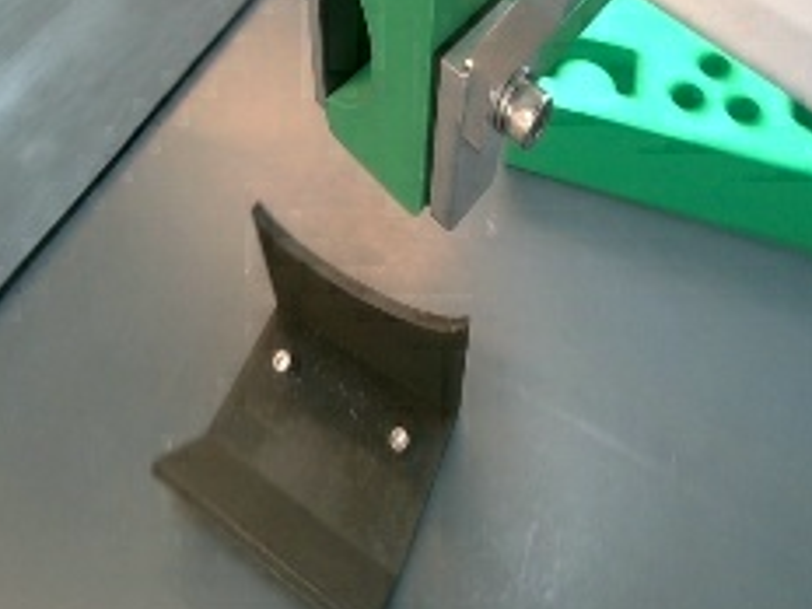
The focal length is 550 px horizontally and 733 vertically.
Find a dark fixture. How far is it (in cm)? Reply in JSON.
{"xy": [323, 425], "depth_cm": 29.8}
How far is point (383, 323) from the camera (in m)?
0.279
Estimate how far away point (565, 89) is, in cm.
34.7
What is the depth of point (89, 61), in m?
0.403
